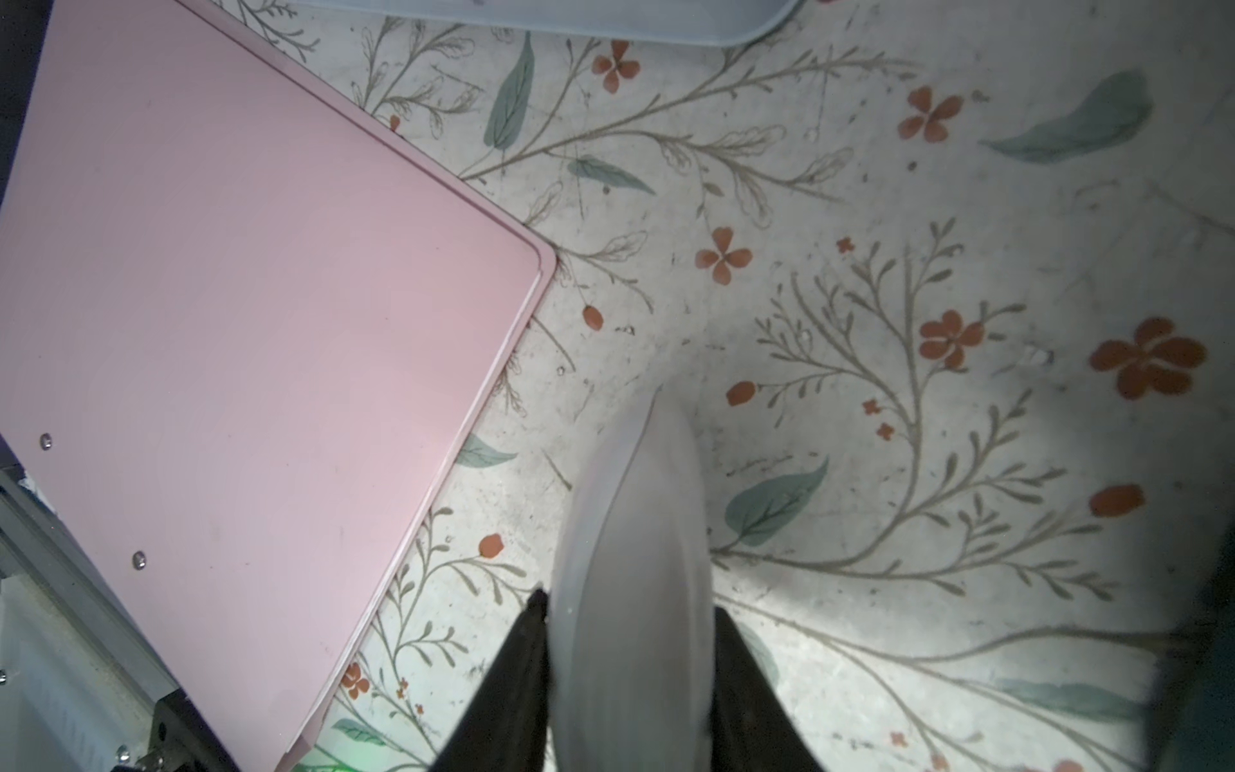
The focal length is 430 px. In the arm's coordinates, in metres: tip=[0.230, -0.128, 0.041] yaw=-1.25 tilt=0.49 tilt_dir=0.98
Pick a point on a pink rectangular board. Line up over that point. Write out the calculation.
Pink rectangular board: at (233, 334)
Going straight down, the gripper lands at: (656, 551)
Offset right in the image ≈ -0.189 m
Offset up in the image ≈ 0.063 m
Image right, in the arm's axes = (cos(yaw), sin(yaw)) = (cos(-1.25), sin(-1.25)) = (0.315, -0.949)
Image up, in the arm's axes = (-sin(yaw), cos(yaw)) = (0.949, 0.315)
Move = offset right × image right + offset up × image up = -0.189 × (0.315, -0.949) + 0.063 × (0.949, 0.315) = (0.000, 0.199) m
New position = tip + move = (0.230, -0.128) + (0.000, 0.199) = (0.230, 0.071) m
Distance to move = √(0.000² + 0.199²) = 0.199 m
Lined up already (within 0.02 m)? 0.199 ≥ 0.02, so no
